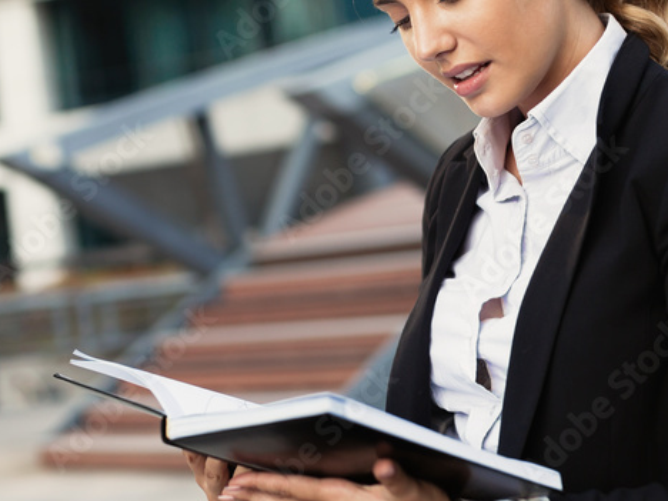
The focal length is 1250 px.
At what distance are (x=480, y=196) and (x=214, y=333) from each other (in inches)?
245

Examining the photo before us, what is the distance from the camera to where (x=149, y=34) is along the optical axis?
23353 millimetres

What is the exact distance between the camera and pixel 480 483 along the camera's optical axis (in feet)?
4.44

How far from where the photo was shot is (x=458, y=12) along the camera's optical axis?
156 centimetres

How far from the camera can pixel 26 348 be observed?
13328 mm

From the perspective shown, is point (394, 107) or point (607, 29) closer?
point (607, 29)

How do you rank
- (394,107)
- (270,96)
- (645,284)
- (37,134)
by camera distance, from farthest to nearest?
(37,134)
(270,96)
(394,107)
(645,284)

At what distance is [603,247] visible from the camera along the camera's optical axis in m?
1.49

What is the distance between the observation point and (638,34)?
1.72 meters

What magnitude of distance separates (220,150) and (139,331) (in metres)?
4.27

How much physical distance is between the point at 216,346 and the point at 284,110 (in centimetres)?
987

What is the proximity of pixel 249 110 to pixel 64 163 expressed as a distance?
297 inches

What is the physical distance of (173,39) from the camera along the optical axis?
2324cm

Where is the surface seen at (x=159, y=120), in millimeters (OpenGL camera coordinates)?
(-1118, 833, -7907)

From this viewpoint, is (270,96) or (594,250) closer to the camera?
(594,250)

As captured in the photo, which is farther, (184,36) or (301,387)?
(184,36)

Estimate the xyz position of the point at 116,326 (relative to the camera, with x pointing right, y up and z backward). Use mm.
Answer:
(-2224, -778, -12641)

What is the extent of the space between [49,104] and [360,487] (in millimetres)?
22764

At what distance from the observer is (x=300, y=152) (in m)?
9.56

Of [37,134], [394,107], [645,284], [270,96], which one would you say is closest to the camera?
[645,284]

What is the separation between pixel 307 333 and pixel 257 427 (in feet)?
20.7

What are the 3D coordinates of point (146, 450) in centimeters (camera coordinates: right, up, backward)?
(-106, -113, -702)

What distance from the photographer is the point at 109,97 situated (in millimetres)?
23411
